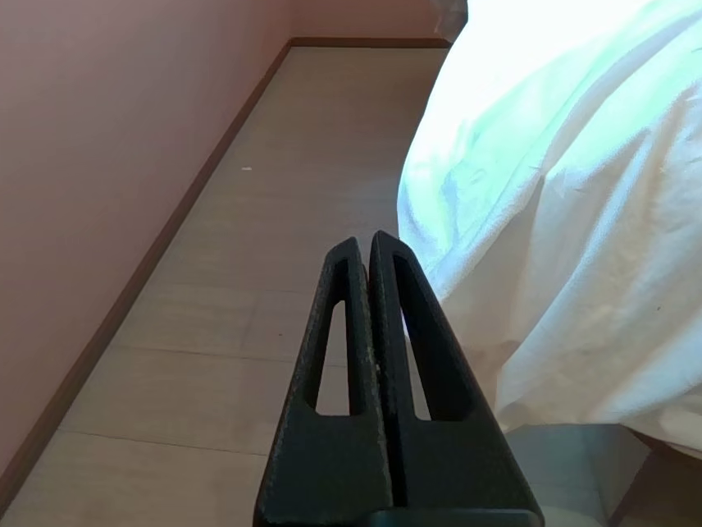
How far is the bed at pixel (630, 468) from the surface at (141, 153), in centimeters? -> 106.1 cm
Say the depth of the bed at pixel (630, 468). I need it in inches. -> 26.5 in
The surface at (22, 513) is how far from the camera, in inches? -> 30.8 in
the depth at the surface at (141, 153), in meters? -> 1.147 m
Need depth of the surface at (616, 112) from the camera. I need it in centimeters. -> 33.6 cm
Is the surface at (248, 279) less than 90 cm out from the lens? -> No
